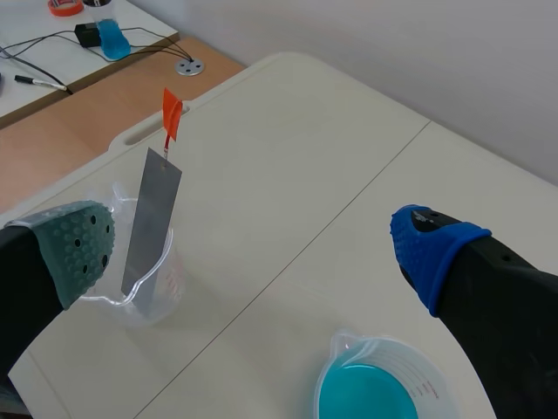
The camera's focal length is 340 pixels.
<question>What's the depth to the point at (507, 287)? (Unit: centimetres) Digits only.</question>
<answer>7.0</answer>
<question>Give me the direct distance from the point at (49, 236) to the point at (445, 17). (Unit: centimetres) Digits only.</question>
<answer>59.6</answer>
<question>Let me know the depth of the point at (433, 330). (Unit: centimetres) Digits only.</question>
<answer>32.2</answer>
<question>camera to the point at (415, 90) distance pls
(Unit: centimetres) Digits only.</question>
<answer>61.4</answer>
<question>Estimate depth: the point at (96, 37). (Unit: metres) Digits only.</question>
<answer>0.881</answer>
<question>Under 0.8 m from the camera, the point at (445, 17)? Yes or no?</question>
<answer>Yes</answer>
